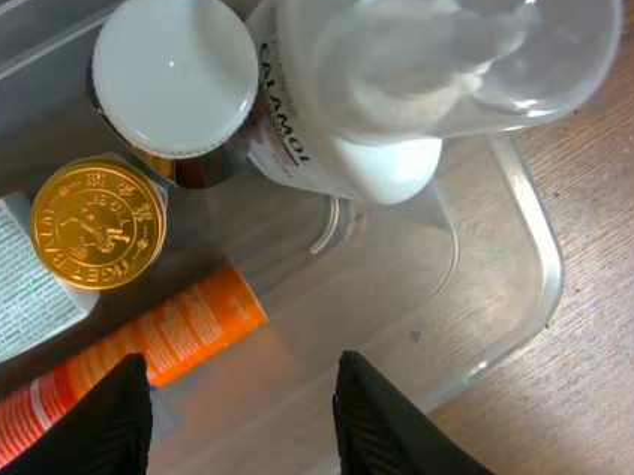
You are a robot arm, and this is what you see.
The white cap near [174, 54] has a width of 1 inch.
